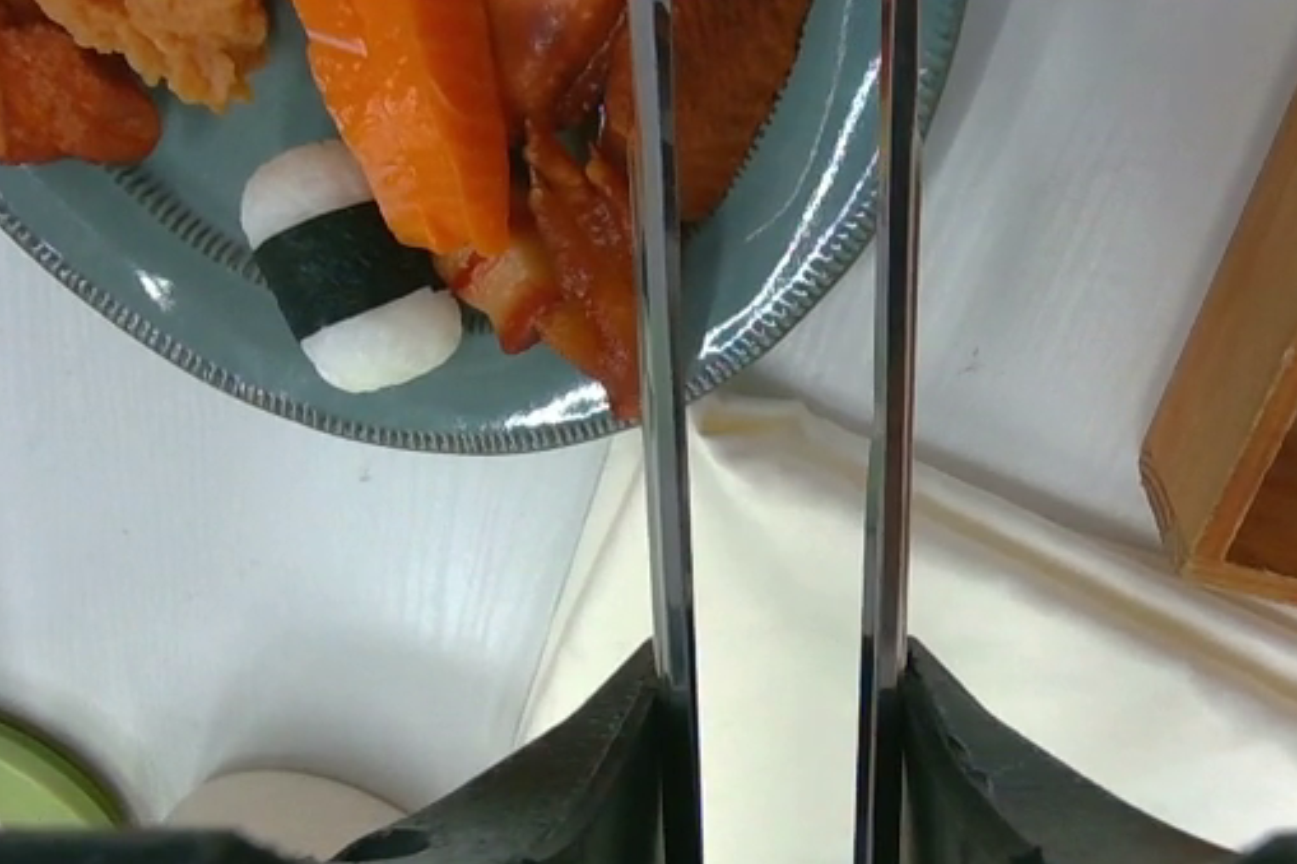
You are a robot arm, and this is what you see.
Input: Tell me if the black-and-white roll at pixel x=368, y=309 would slide into a 11 millimetres opening without touching the sides. (yes/no)
Output: No
Input: From the camera's point of view, is the black-and-white roll at pixel x=368, y=309 or the cream cloth at pixel x=1244, y=722 farther away?
Output: The cream cloth
